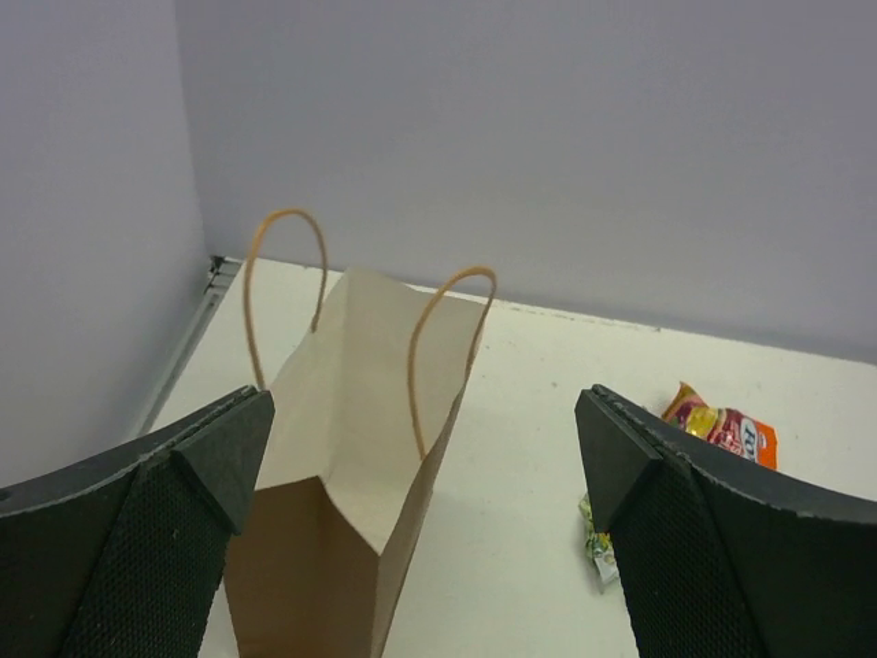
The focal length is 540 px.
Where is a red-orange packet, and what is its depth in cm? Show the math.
Pixel: (726, 428)
Edges: (673, 401), (776, 452)
Span in the image = √((776 - 673)² + (452 - 401)²) = 115 px
True span ≈ 14.3 cm
Depth = focal length × true span / span in the image = 540 × 14.3 / 115 = 67.1 cm
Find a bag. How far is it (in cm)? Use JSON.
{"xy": [361, 432], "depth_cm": 29.8}
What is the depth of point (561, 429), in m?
0.670
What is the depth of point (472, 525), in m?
0.558
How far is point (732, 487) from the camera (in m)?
0.072
